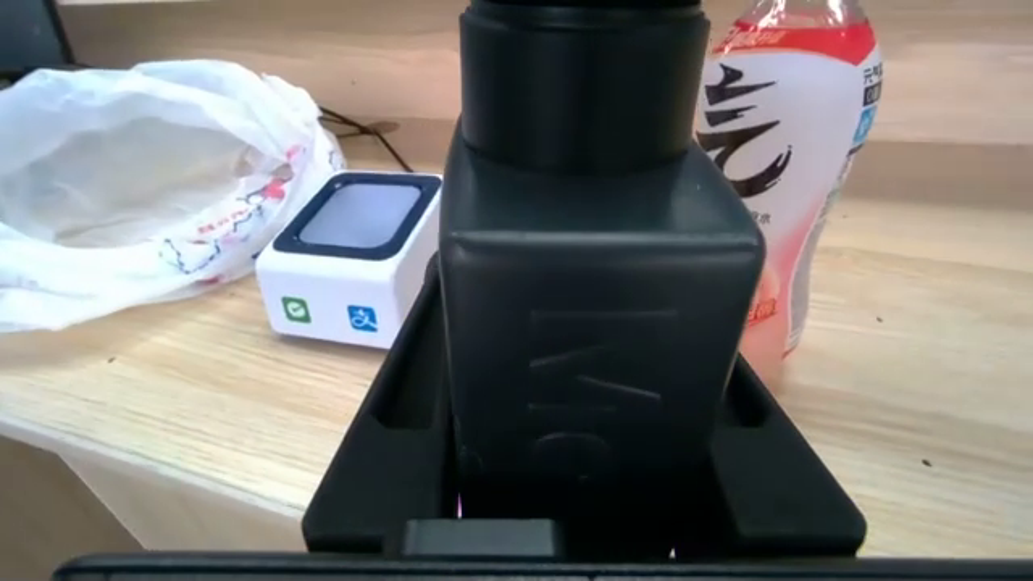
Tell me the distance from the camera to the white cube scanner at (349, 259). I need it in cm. Approximately 30.3 centimeters
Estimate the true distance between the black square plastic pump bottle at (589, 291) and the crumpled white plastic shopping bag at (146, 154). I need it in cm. Approximately 62.3 centimeters
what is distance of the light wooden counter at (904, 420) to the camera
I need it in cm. Approximately 26.4 centimeters
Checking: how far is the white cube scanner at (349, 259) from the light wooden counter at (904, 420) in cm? Approximately 30.8 centimeters
